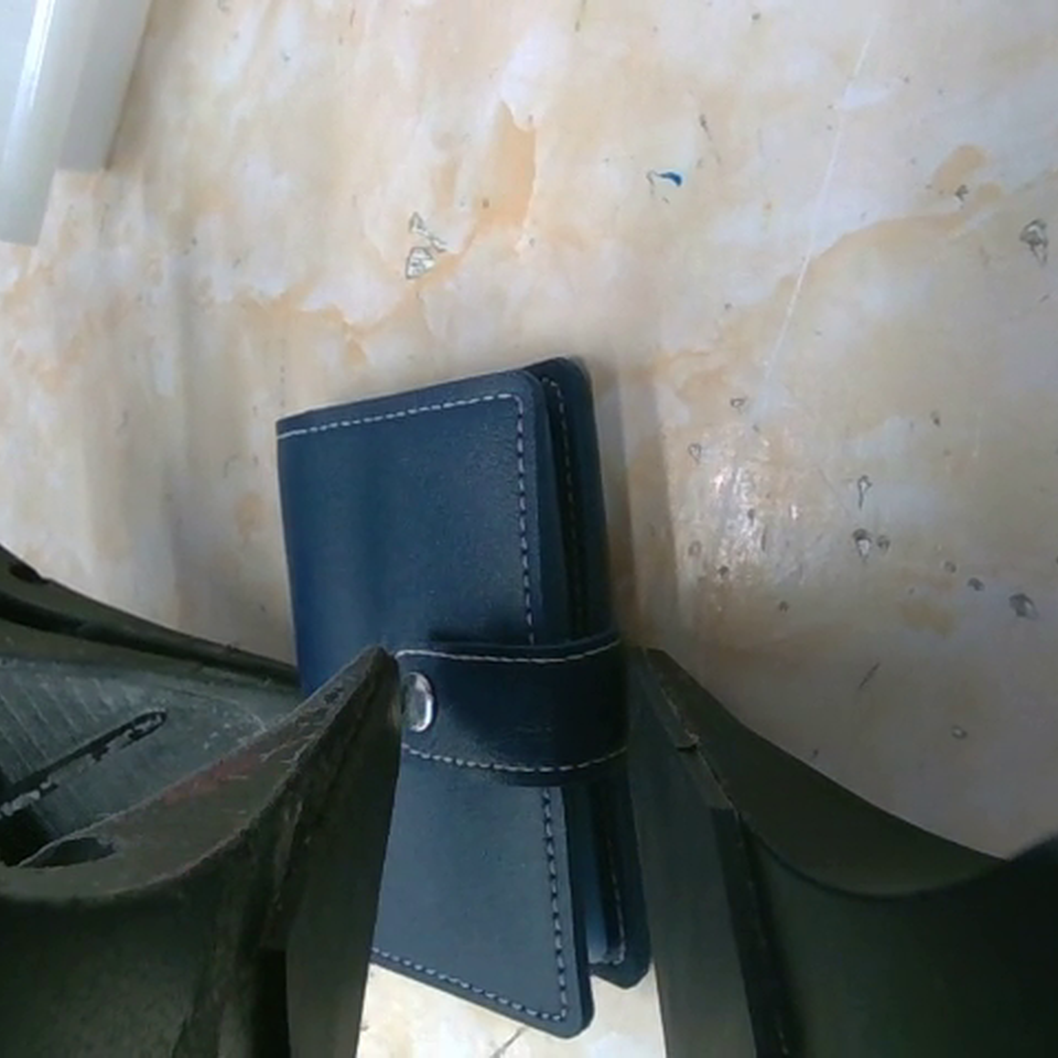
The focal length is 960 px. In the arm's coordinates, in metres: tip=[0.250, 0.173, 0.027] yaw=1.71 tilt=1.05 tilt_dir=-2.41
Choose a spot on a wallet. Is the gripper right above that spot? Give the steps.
Wallet: pixel (441, 479)
Where the gripper would land: (517, 666)
Gap right in the picture ≈ -0.015 m
Gap up in the picture ≈ 0.029 m
Picture right, in the arm's axes = (cos(yaw), sin(yaw)) = (cos(1.71), sin(1.71)) = (-0.139, 0.990)
Picture up, in the arm's axes = (-sin(yaw), cos(yaw)) = (-0.990, -0.139)
Move = gap right * picture right + gap up * picture up = -0.015 * (-0.139, 0.990) + 0.029 * (-0.990, -0.139) = (-0.027, -0.019) m
Target = tip + move = (0.250, 0.173) + (-0.027, -0.019) = (0.223, 0.154) m
Distance to move = sqrt((-0.027)^2 + (-0.019)^2) = 0.033 m
Lined up (within 0.02 m)? 0.033 >= 0.02, so no
